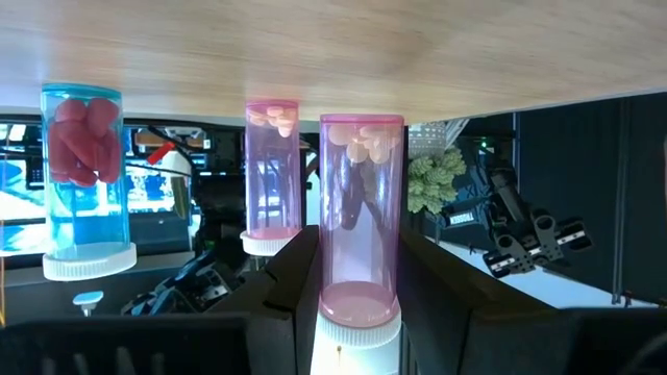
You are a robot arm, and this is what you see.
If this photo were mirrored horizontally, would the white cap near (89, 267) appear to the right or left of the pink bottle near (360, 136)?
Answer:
right
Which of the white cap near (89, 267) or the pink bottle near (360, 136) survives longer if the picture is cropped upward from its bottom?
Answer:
the pink bottle
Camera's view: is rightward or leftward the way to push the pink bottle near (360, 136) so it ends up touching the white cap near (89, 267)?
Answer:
leftward
